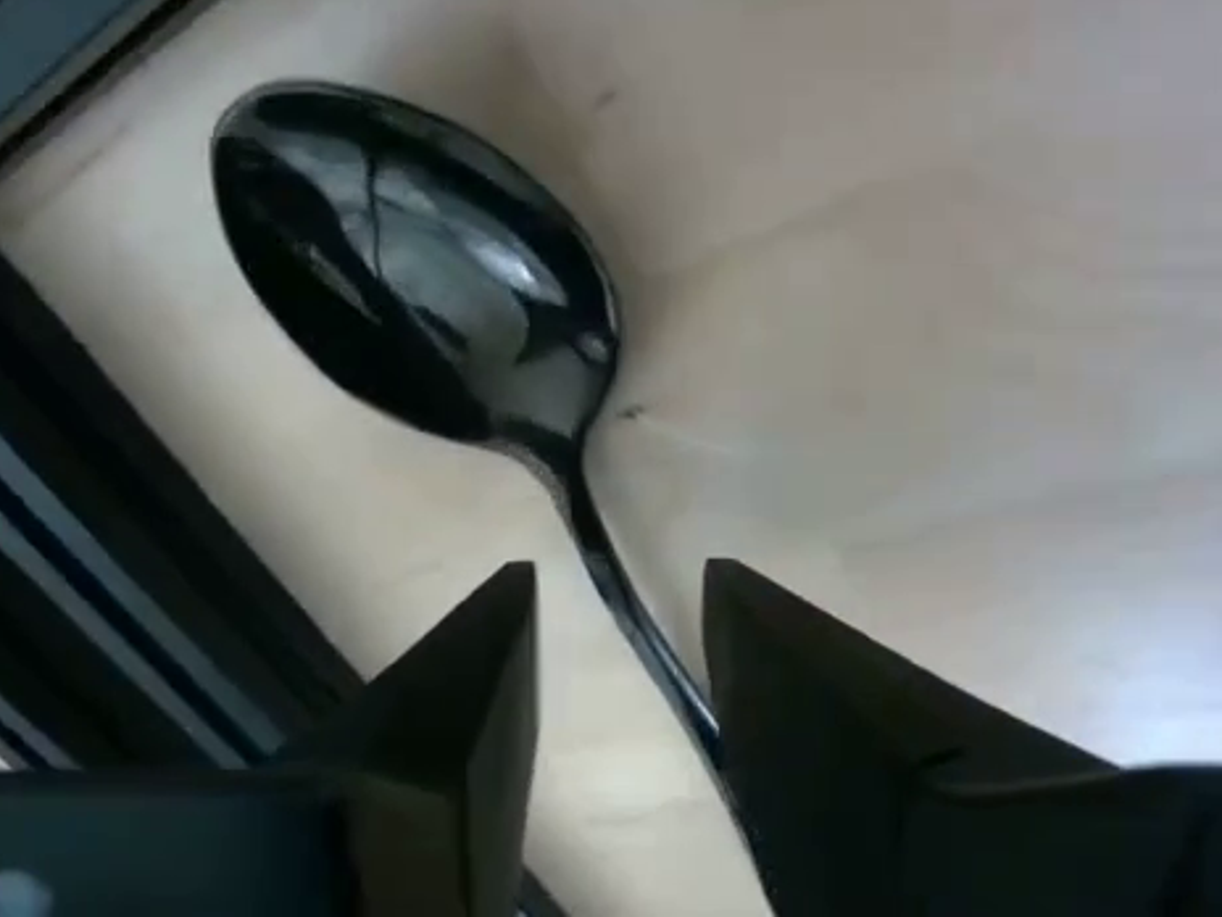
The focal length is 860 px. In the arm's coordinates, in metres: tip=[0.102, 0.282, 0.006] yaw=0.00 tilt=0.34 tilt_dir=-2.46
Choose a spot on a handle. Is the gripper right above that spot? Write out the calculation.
Handle: at (614, 588)
Going straight down, the gripper lands at: (637, 528)
Error right in the image: about -0.002 m
Error up in the image: about -0.009 m
Image right, in the arm's axes = (cos(yaw), sin(yaw)) = (cos(0.00), sin(0.00)) = (1.000, 0.000)
Image up, in the arm's axes = (-sin(yaw), cos(yaw)) = (0.000, 1.000)
Move = error right * image right + error up * image up = -0.002 * (1.000, 0.000) + (-0.009) * (0.000, 1.000) = (-0.002, -0.009) m
Goal = tip + move = (0.102, 0.282) + (-0.002, -0.009) = (0.100, 0.273) m
Length of the move = sqrt((-0.002)^2 + (-0.009)^2) = 0.009 m
Lined up (within 0.02 m)? 0.009 < 0.02, so yes
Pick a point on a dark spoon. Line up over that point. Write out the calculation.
Dark spoon: at (412, 259)
Going straight down, the gripper lands at: (637, 528)
Error right in the image: about -0.024 m
Error up in the image: about 0.043 m
Image right, in the arm's axes = (cos(yaw), sin(yaw)) = (cos(0.00), sin(0.00)) = (1.000, 0.000)
Image up, in the arm's axes = (-sin(yaw), cos(yaw)) = (0.000, 1.000)
Move = error right * image right + error up * image up = -0.024 * (1.000, 0.000) + 0.043 * (0.000, 1.000) = (-0.024, 0.043) m
Goal = tip + move = (0.102, 0.282) + (-0.024, 0.043) = (0.078, 0.325) m
Length of the move = sqrt((-0.024)^2 + 0.043^2) = 0.049 m
Lined up before moving (within 0.02 m)? 0.049 >= 0.02, so no
